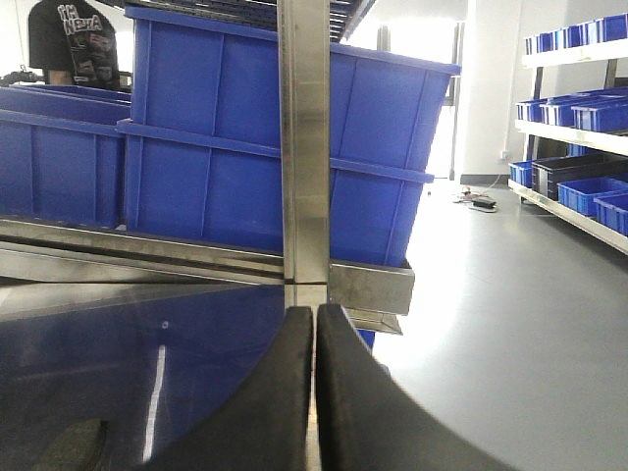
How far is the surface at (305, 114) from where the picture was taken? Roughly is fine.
Its depth is about 61 cm.
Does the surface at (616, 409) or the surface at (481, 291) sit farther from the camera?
The surface at (481, 291) is further.
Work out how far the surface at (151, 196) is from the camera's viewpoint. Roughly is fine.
Estimated at 73 cm.
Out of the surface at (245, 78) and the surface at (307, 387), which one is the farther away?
Looks like the surface at (245, 78).
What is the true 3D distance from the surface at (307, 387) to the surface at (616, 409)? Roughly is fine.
About 197 cm.
